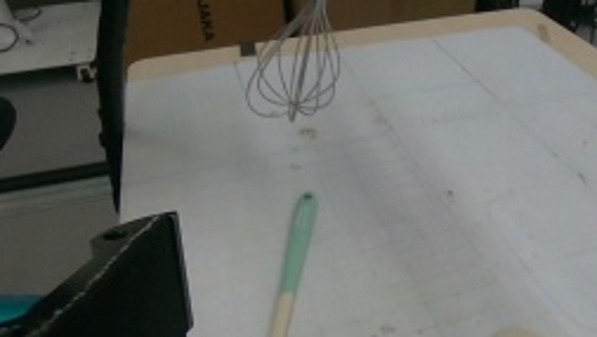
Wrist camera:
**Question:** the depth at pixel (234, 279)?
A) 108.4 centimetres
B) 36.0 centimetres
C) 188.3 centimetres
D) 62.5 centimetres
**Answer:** B

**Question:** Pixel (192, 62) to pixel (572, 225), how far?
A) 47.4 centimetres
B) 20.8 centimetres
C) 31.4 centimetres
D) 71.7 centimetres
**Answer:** A

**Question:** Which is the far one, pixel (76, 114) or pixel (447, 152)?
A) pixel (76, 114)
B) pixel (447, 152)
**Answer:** A

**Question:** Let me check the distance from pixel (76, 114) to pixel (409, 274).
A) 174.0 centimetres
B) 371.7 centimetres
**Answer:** A

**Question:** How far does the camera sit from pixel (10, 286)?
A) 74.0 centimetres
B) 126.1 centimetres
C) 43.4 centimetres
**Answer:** B

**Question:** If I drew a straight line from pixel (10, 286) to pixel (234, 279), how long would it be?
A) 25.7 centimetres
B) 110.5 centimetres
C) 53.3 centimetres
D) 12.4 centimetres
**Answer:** B

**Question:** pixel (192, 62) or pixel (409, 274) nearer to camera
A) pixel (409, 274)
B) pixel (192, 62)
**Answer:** A

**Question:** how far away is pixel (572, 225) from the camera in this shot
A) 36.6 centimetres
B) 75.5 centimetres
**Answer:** A

